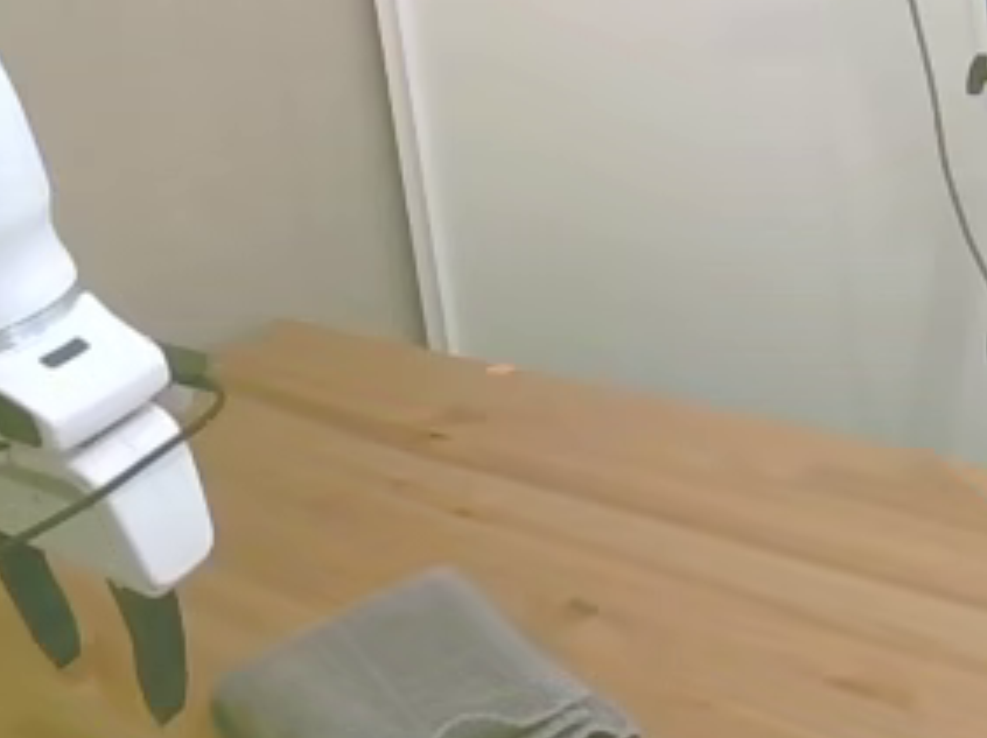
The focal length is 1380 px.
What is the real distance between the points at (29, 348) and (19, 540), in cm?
15.3
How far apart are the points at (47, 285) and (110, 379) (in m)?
0.055
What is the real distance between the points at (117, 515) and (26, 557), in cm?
15.3
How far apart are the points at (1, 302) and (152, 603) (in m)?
0.163
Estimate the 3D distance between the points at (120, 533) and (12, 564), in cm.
14.9
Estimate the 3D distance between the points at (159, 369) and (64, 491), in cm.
7.5
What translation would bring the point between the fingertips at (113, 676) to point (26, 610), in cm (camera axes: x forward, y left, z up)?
0.9, 4.8, 3.1
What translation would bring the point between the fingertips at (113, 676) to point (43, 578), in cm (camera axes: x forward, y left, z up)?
1.0, 3.9, 4.7
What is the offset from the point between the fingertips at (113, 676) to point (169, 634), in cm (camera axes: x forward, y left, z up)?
-4.4, -3.9, 3.6
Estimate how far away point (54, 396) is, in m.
0.581
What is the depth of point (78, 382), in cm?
58.9
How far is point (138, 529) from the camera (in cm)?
58.9
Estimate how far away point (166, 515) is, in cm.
59.9
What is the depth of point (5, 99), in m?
0.595
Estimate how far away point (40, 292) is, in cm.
60.8
